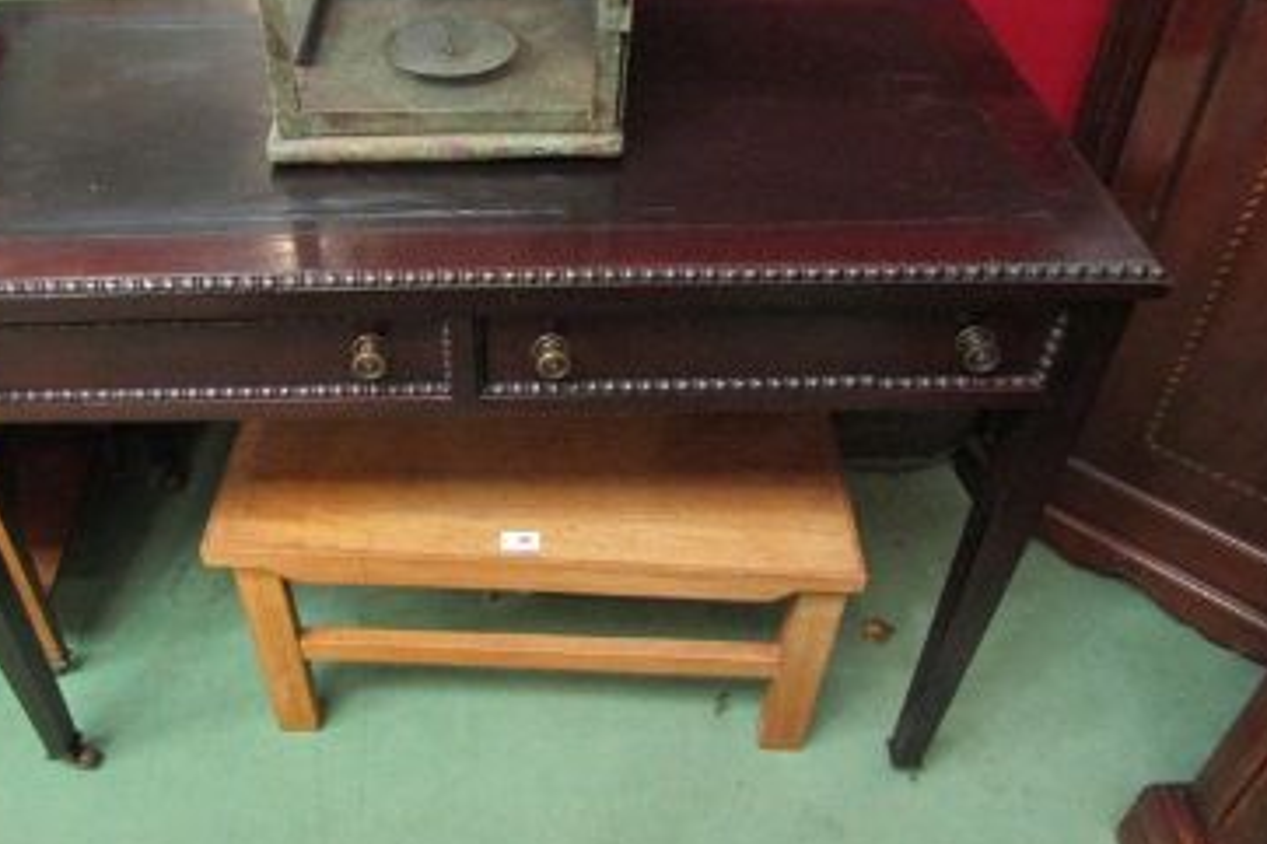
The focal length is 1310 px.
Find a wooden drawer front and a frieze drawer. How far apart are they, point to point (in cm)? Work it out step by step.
Wooden drawer front: at (173, 365), depth: about 102.8 cm
Frieze drawer: at (771, 351), depth: about 101.1 cm
Gap in the image plane: about 46.7 cm
Depth gap = 102.8 - 101.1 = 1.7 cm
Total distance = sqrt(gap in the image plane^2 + depth gap^2) = sqrt(46.7^2 + 1.7^2) = 46.7 cm
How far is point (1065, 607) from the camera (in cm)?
151.1
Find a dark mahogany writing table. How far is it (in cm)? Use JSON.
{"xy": [481, 271], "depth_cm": 95.6}
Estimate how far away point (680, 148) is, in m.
1.081
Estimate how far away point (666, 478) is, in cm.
126.2
